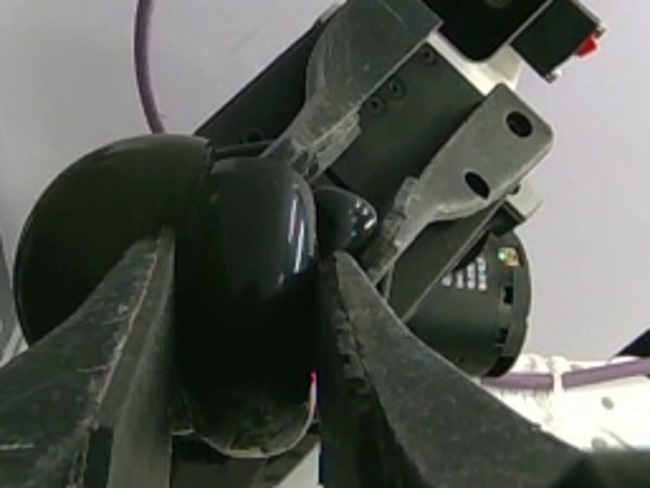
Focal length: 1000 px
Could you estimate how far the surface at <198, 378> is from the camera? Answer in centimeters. approx. 14.0 cm
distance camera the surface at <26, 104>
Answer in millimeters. approx. 723 mm
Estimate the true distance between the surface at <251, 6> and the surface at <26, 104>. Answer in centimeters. approx. 18.4 cm
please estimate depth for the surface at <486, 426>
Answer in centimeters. approx. 8.1 cm
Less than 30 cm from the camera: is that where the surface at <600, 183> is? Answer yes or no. no
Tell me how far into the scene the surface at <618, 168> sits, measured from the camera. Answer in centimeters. approx. 77.0 cm
